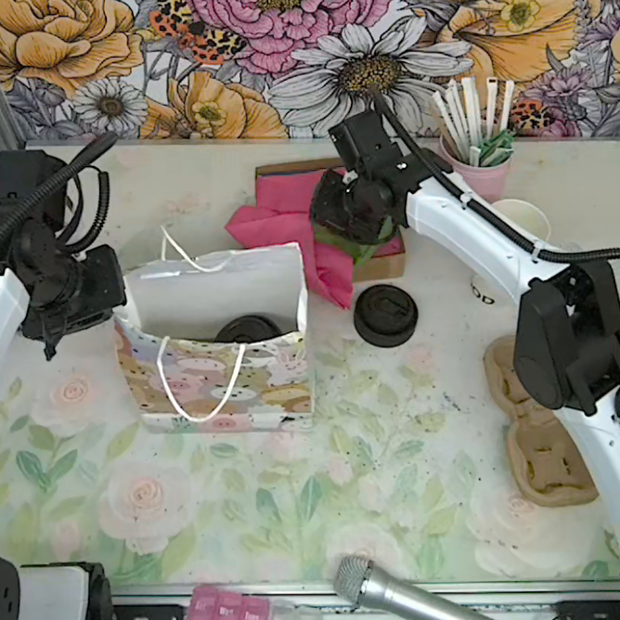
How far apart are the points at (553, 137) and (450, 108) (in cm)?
33.9
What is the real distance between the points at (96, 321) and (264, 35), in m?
0.579
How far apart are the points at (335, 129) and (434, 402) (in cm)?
38.7
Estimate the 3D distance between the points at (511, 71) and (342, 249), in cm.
44.2
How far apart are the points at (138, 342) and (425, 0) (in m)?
0.666
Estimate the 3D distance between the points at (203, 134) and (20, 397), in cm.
53.9
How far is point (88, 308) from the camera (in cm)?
67.7
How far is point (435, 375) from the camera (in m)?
0.961
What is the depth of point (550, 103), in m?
1.223
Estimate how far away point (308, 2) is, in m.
1.064
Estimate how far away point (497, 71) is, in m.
1.163
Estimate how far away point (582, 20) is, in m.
1.090
